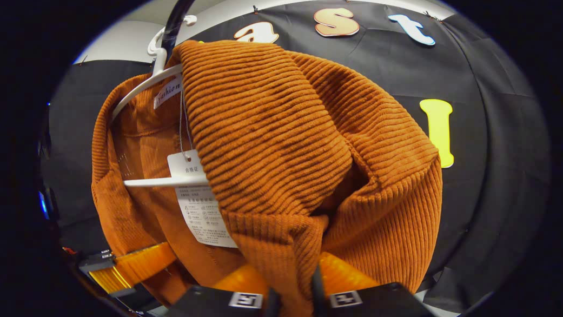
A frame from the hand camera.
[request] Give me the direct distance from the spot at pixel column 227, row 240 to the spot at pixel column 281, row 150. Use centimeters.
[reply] approximately 9.6 cm
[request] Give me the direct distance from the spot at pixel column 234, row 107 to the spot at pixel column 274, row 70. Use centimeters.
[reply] approximately 3.3 cm
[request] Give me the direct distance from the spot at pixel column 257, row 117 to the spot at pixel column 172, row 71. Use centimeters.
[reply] approximately 10.0 cm
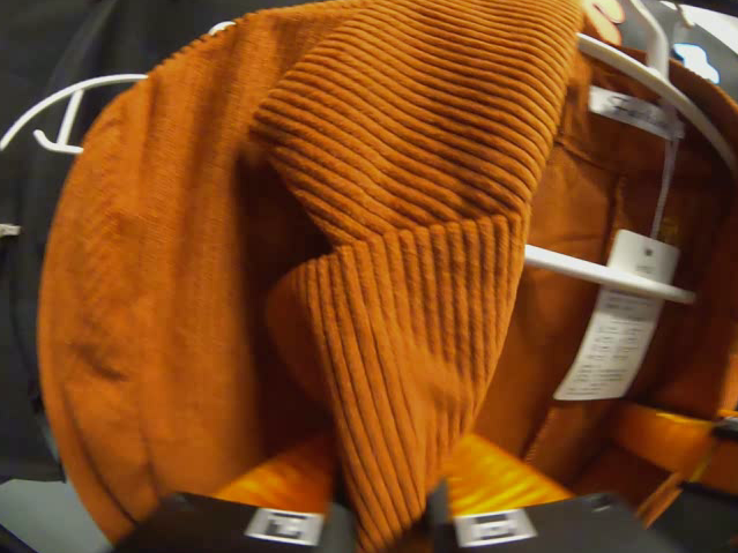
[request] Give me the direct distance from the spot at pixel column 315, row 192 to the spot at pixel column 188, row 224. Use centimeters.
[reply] approximately 4.6 cm
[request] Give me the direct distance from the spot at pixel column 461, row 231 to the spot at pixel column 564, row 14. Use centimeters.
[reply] approximately 8.2 cm
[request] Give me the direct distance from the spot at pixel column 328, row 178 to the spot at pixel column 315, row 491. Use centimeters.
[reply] approximately 8.8 cm
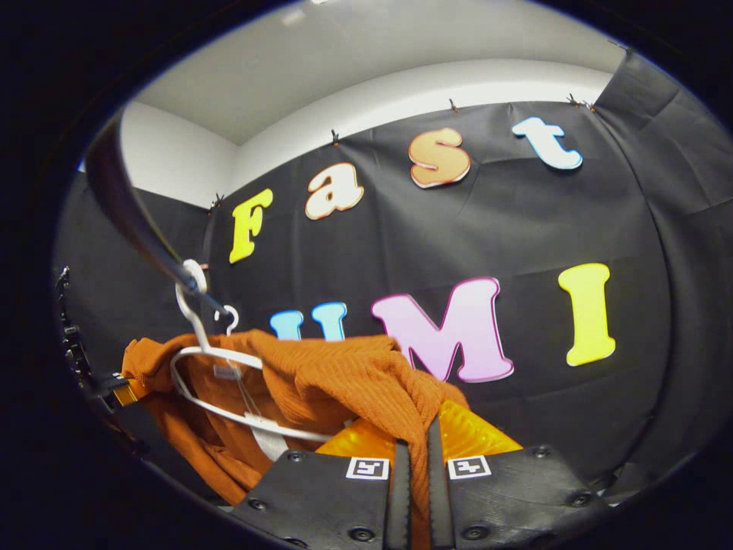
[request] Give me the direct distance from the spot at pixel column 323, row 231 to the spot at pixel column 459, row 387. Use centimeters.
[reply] approximately 68.1 cm
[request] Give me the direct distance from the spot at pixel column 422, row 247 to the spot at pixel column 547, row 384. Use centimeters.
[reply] approximately 53.3 cm
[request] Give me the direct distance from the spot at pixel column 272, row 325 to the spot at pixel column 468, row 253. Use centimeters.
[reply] approximately 71.1 cm
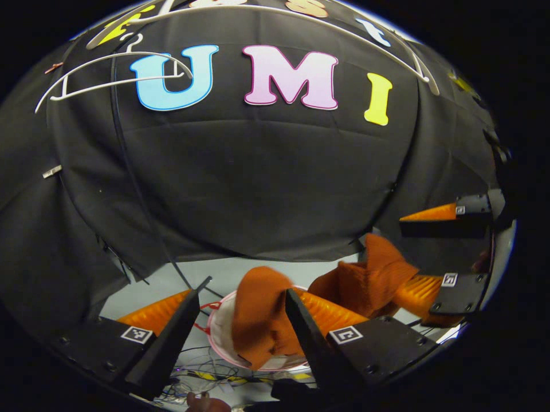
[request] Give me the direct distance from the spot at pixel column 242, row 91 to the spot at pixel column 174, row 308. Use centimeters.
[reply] approximately 54.2 cm
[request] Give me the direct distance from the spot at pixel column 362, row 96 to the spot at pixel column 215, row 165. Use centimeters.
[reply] approximately 56.6 cm
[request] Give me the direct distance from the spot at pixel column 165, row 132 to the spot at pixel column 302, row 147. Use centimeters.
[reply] approximately 42.9 cm
